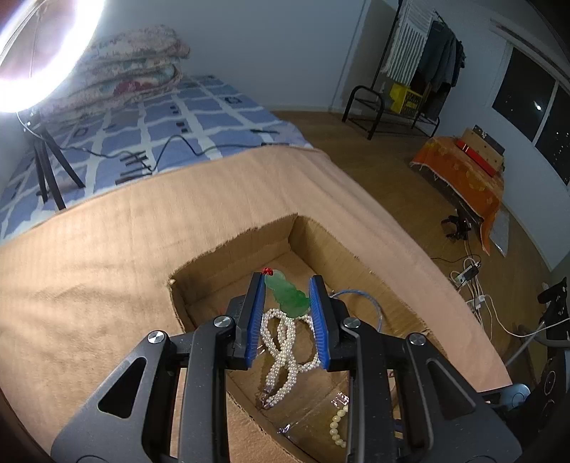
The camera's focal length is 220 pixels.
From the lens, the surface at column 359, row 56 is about 1.484 meters away.
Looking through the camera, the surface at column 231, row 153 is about 0.433 meters away.
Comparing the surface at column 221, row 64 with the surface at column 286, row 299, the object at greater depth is the surface at column 221, row 64.
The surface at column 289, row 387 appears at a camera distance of 0.163 meters.
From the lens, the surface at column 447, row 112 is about 1.973 meters away.
